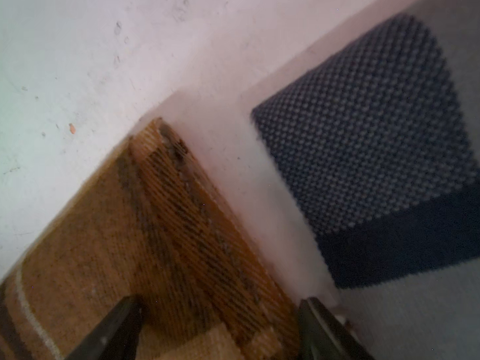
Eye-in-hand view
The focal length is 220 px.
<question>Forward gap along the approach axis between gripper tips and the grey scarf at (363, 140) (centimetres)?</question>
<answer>1.0 centimetres</answer>
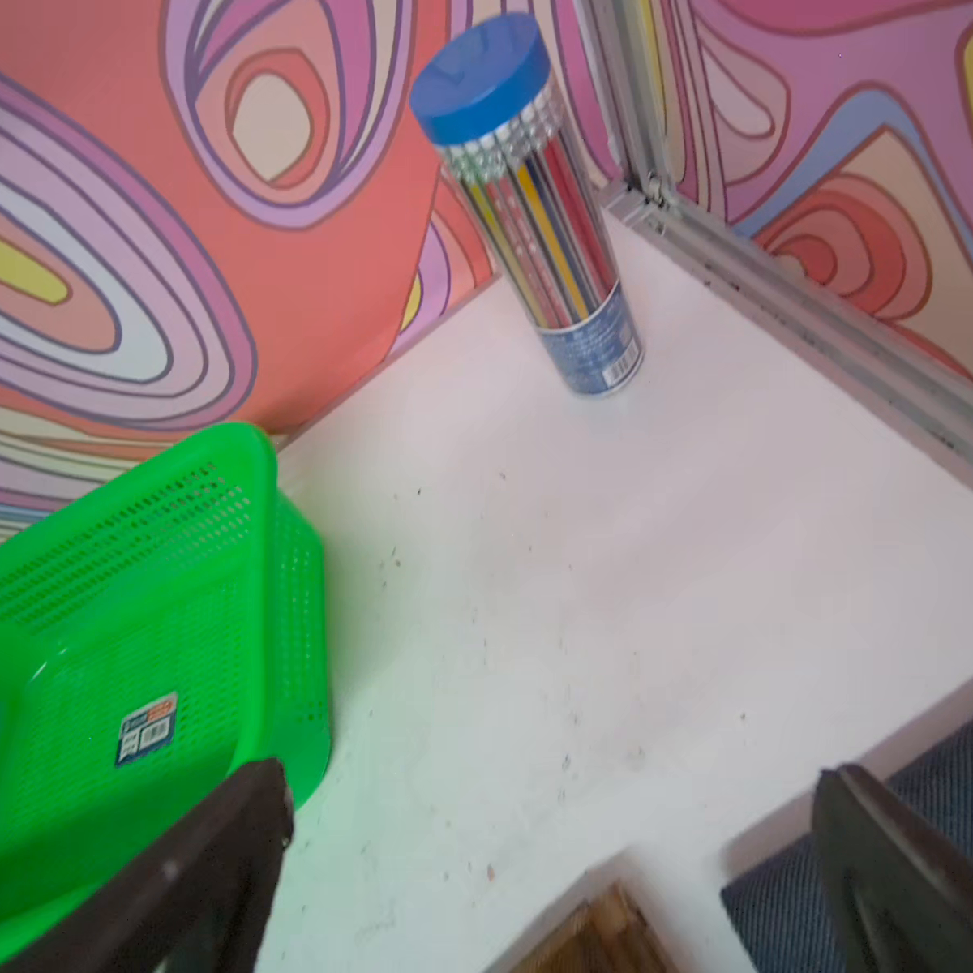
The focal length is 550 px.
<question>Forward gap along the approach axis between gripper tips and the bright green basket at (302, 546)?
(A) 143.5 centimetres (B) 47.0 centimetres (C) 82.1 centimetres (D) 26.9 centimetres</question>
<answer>D</answer>
